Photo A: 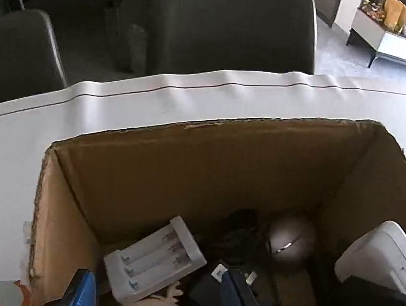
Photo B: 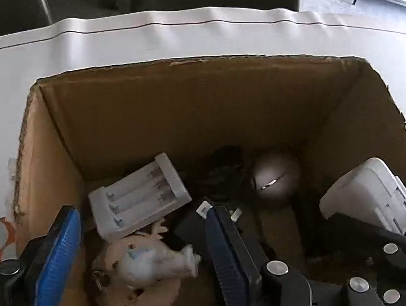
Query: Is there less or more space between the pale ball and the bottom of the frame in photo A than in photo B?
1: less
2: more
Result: 1
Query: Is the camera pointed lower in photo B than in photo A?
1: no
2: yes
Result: 2
